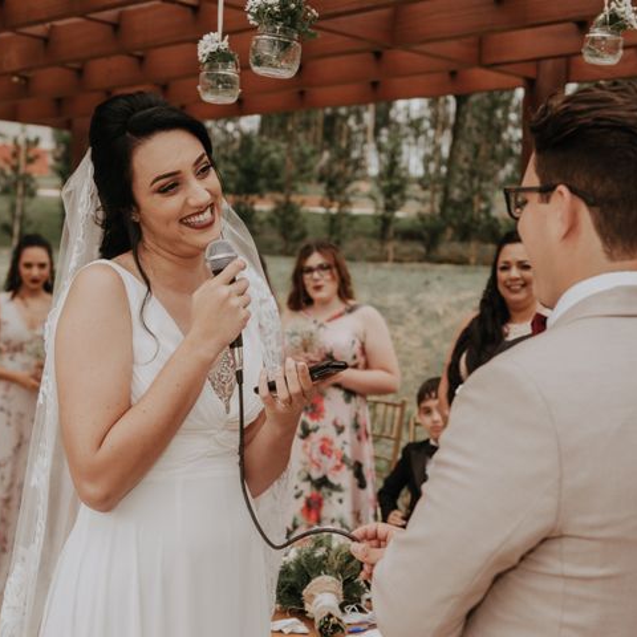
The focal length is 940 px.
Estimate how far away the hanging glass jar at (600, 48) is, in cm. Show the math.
Edge pixels: (582, 46), (623, 46)
Physical span ≈ 13.9 cm
Span in pixels = 623 - 582 = 41 px
Distance from the camera = focal length · physical span / span in pixels = 940 · 13.9 / 41 = 318.7 cm
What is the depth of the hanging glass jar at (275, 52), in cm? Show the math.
Edge pixels: (275, 25), (275, 79)
Physical span ≈ 17.4 cm
Span in pixels = 79 - 25 = 54 px
Distance from the camera = focal length · physical span / span in pixels = 940 · 17.4 / 54 = 302.9 cm
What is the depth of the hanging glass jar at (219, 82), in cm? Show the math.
Edge pixels: (218, 60), (218, 105)
Physical span ≈ 15.6 cm
Span in pixels = 105 - 60 = 45 px
Distance from the camera = focal length · physical span / span in pixels = 940 · 15.6 / 45 = 325.9 cm
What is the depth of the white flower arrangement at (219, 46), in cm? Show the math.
Edge pixels: (197, 56), (236, 56)
Physical span ≈ 13.6 cm
Span in pixels = 236 - 197 = 39 px
Distance from the camera = focal length · physical span / span in pixels = 940 · 13.6 / 39 = 327.8 cm
